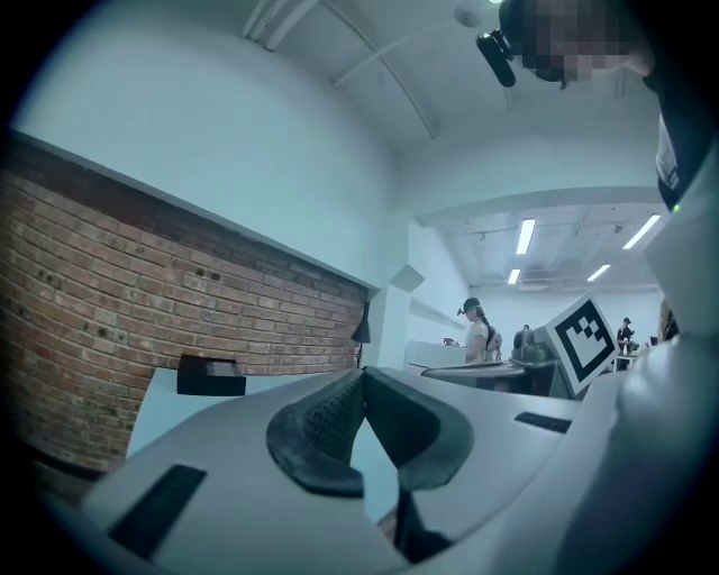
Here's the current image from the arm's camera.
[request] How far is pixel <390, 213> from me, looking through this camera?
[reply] 150.9 centimetres
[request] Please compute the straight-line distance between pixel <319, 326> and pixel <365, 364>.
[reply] 49.3 centimetres
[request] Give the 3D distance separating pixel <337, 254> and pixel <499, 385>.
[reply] 97.4 centimetres
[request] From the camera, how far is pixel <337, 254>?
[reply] 100.9 centimetres
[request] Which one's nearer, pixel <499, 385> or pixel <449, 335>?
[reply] Pixel <499, 385>
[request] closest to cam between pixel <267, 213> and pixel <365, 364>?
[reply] Pixel <267, 213>
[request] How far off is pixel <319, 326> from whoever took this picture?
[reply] 105.1 centimetres
